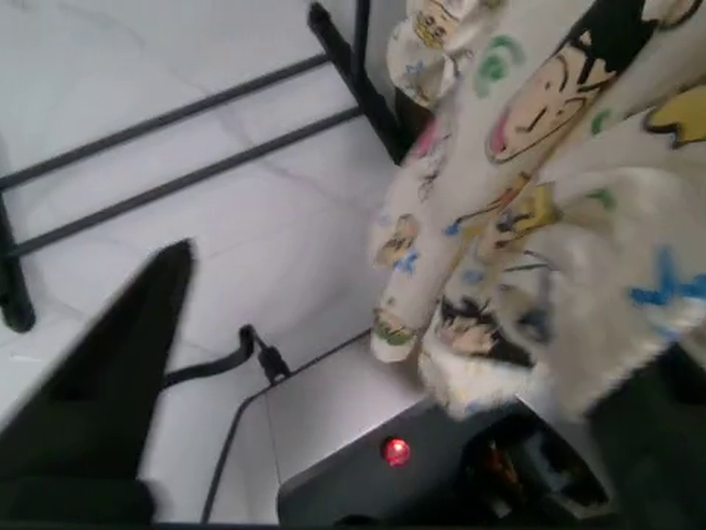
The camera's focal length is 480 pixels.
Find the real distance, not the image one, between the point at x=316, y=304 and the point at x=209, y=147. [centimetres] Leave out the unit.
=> 36.4
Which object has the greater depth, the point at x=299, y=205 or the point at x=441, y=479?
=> point at x=299, y=205
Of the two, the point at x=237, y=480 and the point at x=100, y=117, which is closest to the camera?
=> point at x=237, y=480
